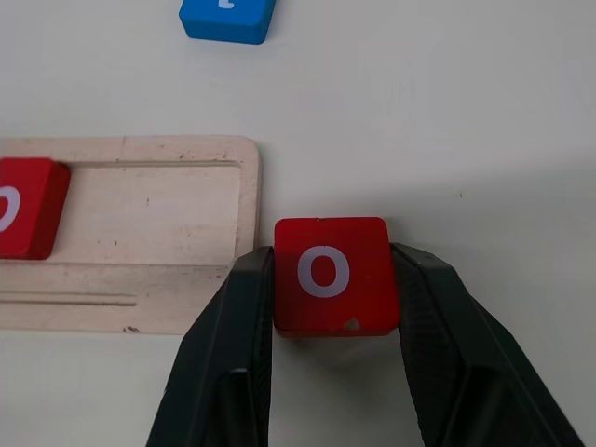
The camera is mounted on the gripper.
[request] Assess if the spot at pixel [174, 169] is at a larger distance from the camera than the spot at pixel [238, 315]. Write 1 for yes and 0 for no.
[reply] 1
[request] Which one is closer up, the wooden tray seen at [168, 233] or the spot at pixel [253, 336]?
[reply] spot at pixel [253, 336]
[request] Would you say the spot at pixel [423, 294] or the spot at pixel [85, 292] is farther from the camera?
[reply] spot at pixel [85, 292]
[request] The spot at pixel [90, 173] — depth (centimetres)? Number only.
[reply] 12
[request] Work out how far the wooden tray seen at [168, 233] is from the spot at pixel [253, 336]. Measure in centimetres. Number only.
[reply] 6
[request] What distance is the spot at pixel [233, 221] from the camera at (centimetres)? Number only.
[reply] 11
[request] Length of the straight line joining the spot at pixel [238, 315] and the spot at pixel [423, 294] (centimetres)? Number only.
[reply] 4
